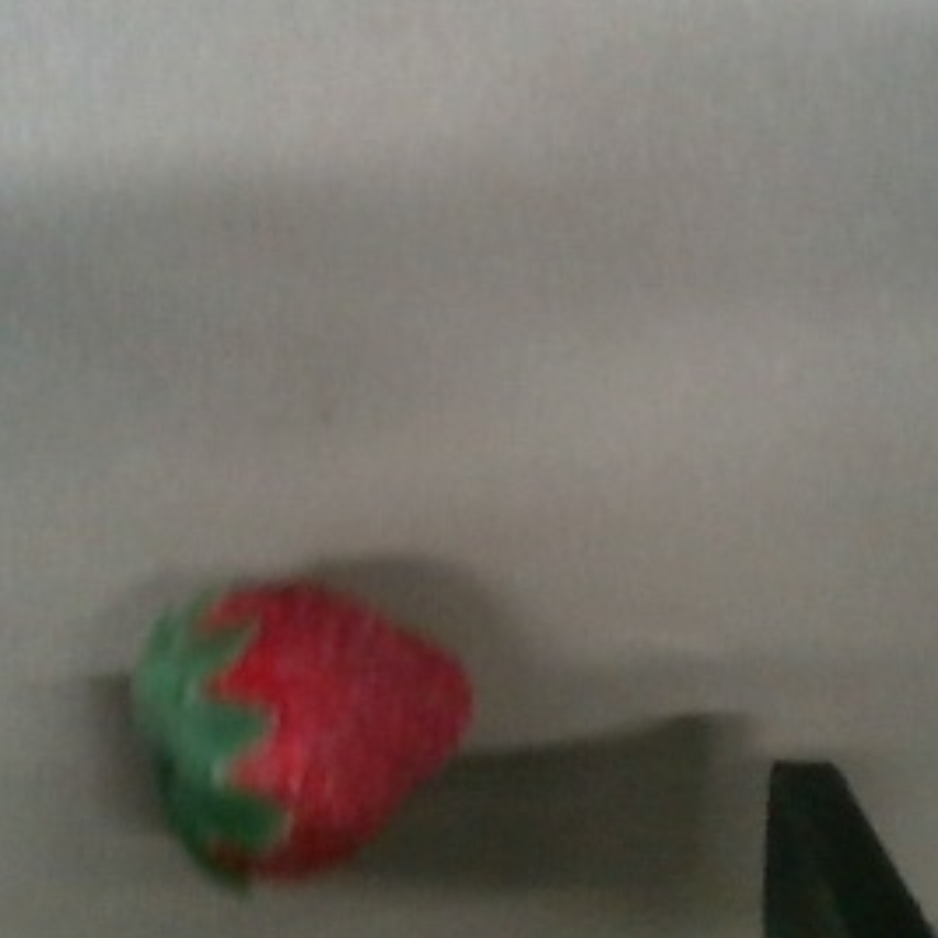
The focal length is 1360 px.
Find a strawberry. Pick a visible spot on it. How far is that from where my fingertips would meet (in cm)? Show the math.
Where the fingertips would meet: pixel (370, 839), depth ≈ 16.4 cm
Strawberry: pixel (292, 712), depth ≈ 13.7 cm
Ahead = object depth − fingertip depth = 13.7 − 16.4 = -2.7 cm
Right of the fingertips ≈ -0.6 cm
Down from the fingertips ≈ -2.3 cm
Total distance = √(ahead² + right² + down²) = √((-2.7)² + (-0.6)² + (-2.3)²) = 3.6 cm
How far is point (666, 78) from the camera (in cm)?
14.4
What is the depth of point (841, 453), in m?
0.151
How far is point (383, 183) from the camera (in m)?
0.148
